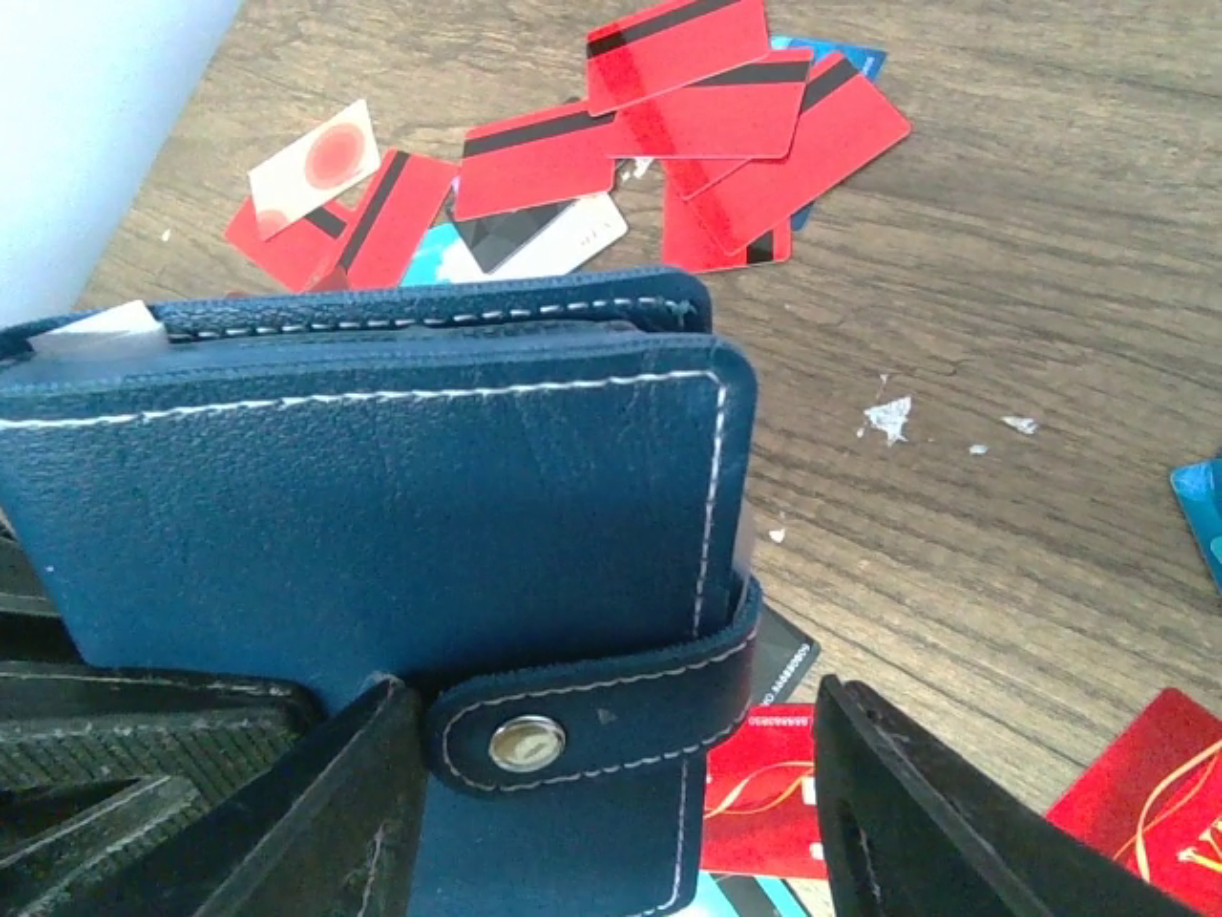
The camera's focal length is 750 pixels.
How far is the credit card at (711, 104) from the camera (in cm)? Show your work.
True size ≈ 7.5 cm
Endpoints: (636, 104), (799, 104)
Size in the image = 799 − 636 = 163 px
Distance from the camera = focal length × true size / size in the image = 750 × 7.5 / 163 = 34.5 cm
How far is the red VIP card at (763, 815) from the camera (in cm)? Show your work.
True size ≈ 5.3 cm
Endpoints: (763, 707), (763, 874)
Size in the image = 874 − 707 = 167 px
Distance from the camera = focal length × true size / size in the image = 750 × 5.3 / 167 = 23.8 cm
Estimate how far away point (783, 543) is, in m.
0.27
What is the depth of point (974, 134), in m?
0.28
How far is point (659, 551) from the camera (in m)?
0.08
